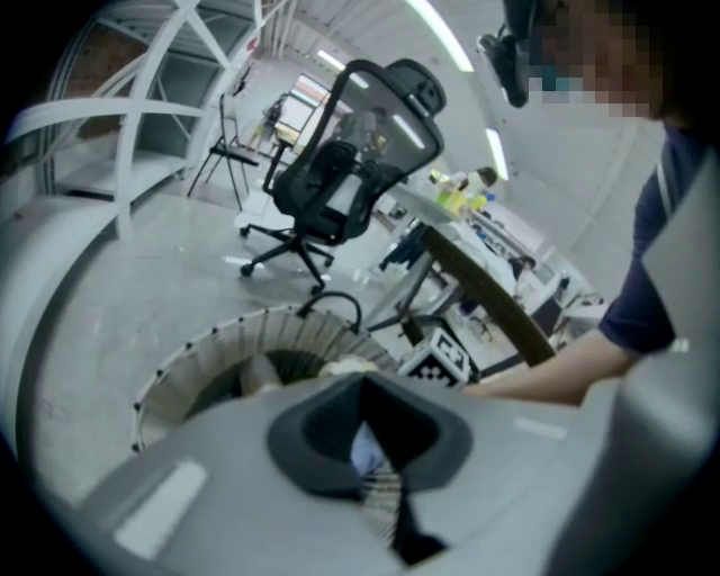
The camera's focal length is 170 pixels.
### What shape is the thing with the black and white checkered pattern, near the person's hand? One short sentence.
It's shaped like a box or cube.

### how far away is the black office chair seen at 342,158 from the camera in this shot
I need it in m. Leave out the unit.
0.569

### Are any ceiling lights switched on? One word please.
Yes

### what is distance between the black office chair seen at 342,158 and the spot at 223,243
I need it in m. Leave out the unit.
0.762

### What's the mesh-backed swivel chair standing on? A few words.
the shiny light-coloured floor

